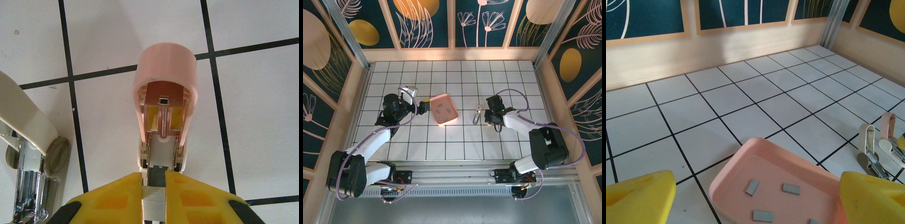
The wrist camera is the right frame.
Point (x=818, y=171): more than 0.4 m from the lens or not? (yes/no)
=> no
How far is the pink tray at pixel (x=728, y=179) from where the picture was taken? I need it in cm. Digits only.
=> 29.3
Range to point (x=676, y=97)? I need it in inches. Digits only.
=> 17.2
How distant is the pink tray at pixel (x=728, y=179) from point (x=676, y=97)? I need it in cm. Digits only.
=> 24.7
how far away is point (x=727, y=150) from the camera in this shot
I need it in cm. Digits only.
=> 34.1
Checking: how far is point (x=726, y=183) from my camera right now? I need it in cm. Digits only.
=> 28.9
